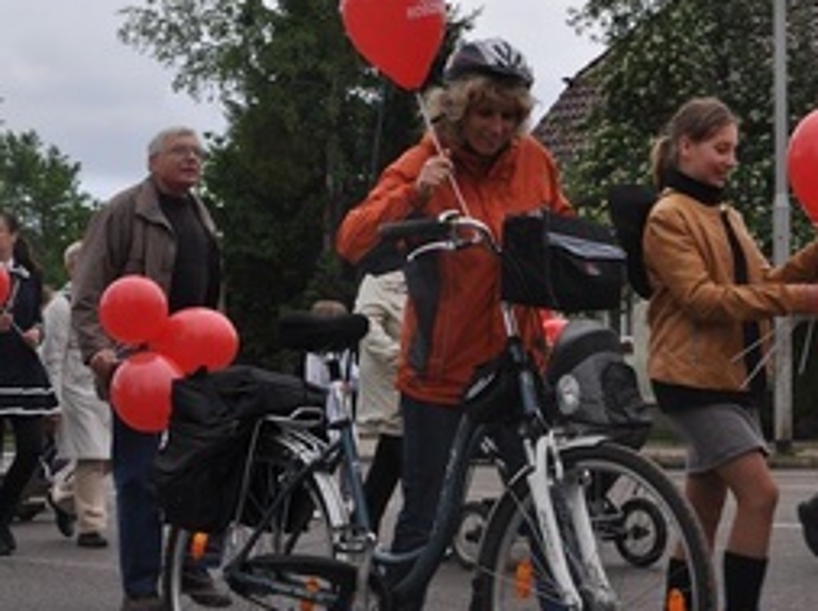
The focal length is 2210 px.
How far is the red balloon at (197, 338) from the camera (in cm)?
892.2
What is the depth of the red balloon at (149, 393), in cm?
855.5
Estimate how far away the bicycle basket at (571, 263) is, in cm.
594.1
